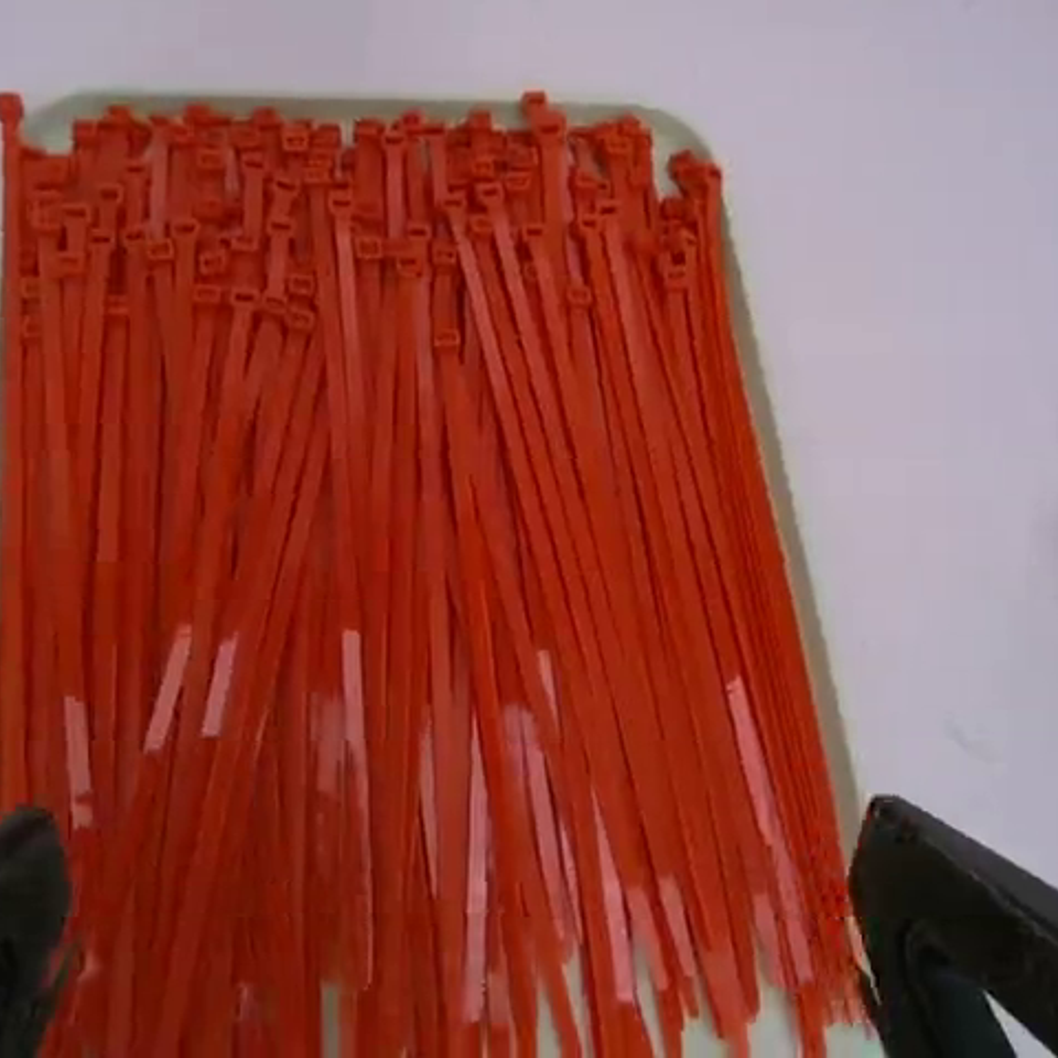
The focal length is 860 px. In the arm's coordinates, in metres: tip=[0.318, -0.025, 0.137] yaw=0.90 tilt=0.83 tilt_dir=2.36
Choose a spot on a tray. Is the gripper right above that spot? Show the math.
Tray: pixel (657, 115)
Going straight down, the gripper lands at: (394, 859)
Offset right in the picture ≈ 0.100 m
Offset up in the picture ≈ 0.278 m
Picture right, in the arm's axes = (cos(yaw), sin(yaw)) = (cos(0.90), sin(0.90)) = (0.622, 0.783)
Picture up, in the arm's axes = (-sin(yaw), cos(yaw)) = (-0.783, 0.622)
Move = offset right * picture right + offset up * picture up = 0.100 * (0.622, 0.783) + 0.278 * (-0.783, 0.622) = (-0.155, 0.251) m
Goal = tip + move = (0.318, -0.025) + (-0.155, 0.251) = (0.163, 0.226) m
Length of the move = sqrt((-0.155)^2 + 0.251^2) = 0.295 m
Lined up (within 0.02 m)? 0.295 >= 0.02, so no
